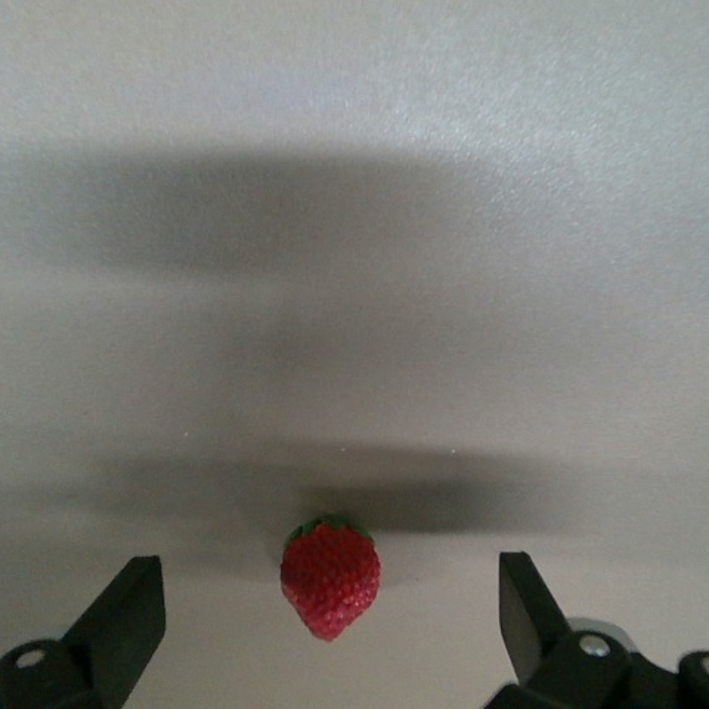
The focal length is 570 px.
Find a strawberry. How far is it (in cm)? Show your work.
Location: (331, 562)
Edges: (290, 534), (366, 609)
Apparent size = sqrt((366 - 290)^2 + (609 - 534)^2) = 107 px
Real size: about 3.3 cm
Distance from the camera = focal length * real size / apparent size = 570 * 3.3 / 107 = 17.6 cm
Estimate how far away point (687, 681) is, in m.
0.095
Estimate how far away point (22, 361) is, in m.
0.176
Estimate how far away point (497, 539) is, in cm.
19.0
